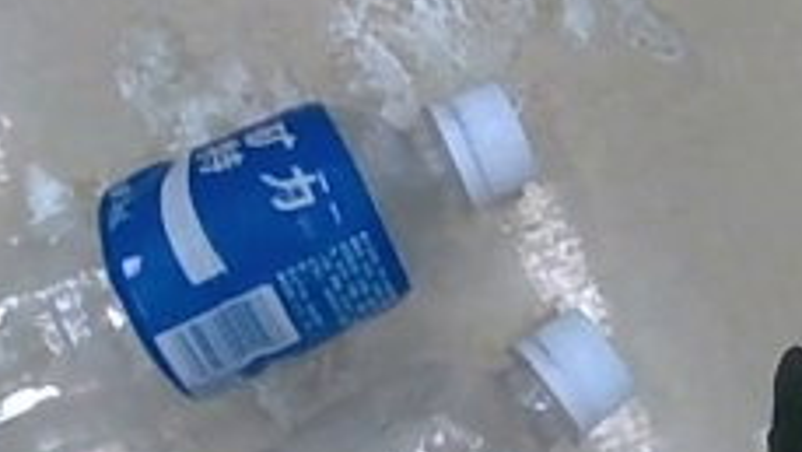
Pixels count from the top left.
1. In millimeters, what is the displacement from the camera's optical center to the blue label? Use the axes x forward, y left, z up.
(354, 34, -8)
